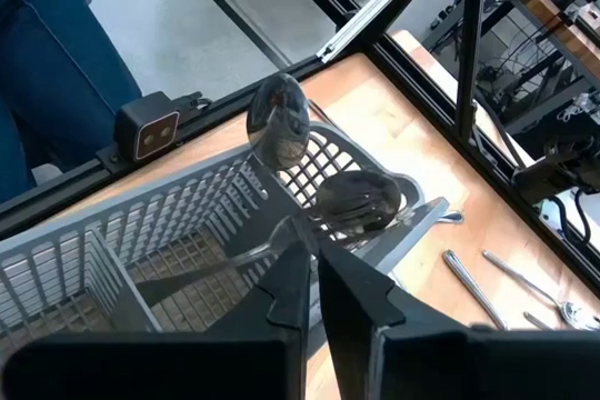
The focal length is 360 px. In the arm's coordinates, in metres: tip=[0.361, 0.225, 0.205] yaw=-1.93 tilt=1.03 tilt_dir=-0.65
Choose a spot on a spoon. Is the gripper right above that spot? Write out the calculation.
Spoon: pixel (279, 122)
Going straight down, the gripper lands at: (173, 367)
Offset right in the picture ≈ 0.007 m
Offset up in the picture ≈ 0.098 m
Picture right, in the arm's axes = (cos(yaw), sin(yaw)) = (cos(-1.93), sin(-1.93)) = (-0.352, -0.936)
Picture up, in the arm's axes = (-sin(yaw), cos(yaw)) = (0.936, -0.352)
Move = offset right · picture right + offset up · picture up = 0.007 · (-0.352, -0.936) + 0.098 · (0.936, -0.352) = (0.089, -0.041) m
Target = tip + move = (0.361, 0.225) + (0.089, -0.041) = (0.450, 0.184) m
Length of the move = √(0.089² + (-0.041)²) = 0.098 m
Lined up (within 0.02 m)? 0.098 ≥ 0.02, so no
